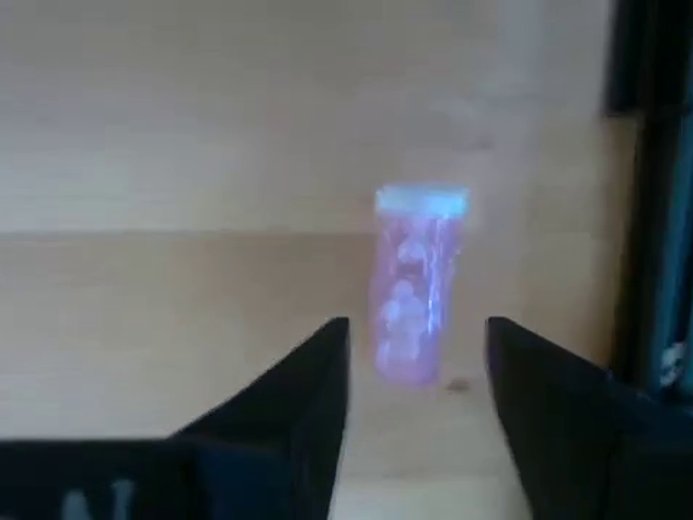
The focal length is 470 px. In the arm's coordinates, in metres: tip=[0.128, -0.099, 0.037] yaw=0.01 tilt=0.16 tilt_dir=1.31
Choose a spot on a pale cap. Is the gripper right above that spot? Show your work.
Pale cap: pixel (422, 201)
Going straight down, the gripper lands at: (407, 281)
Gap right in the image ≈ 0.004 m
Gap up in the image ≈ 0.027 m
Image right, in the arm's axes = (cos(yaw), sin(yaw)) = (cos(0.01), sin(0.01)) = (1.000, 0.010)
Image up, in the arm's axes = (-sin(yaw), cos(yaw)) = (-0.010, 1.000)
Move = gap right × image right + gap up × image up = 0.004 × (1.000, 0.010) + 0.027 × (-0.010, 1.000) = (0.004, 0.027) m
New position = tip + move = (0.128, -0.099) + (0.004, 0.027) = (0.132, -0.072) m
Distance to move = √(0.004² + 0.027²) = 0.027 m
Lined up (within 0.02 m)? 0.027 ≥ 0.02, so no
